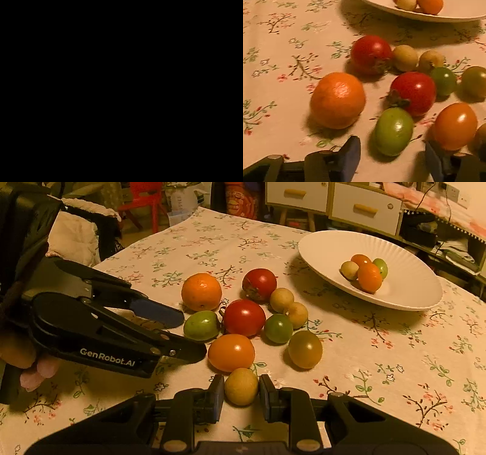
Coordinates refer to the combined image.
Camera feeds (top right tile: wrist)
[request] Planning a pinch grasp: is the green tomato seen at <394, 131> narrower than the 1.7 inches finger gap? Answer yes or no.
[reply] yes
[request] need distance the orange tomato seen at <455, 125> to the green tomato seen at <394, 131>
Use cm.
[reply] 4.3 centimeters
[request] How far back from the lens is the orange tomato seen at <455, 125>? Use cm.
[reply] Its depth is about 16.0 centimeters.
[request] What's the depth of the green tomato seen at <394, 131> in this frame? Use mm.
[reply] It's about 155 millimeters away.
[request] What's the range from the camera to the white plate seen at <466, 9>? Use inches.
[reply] Depth: 12.5 inches.
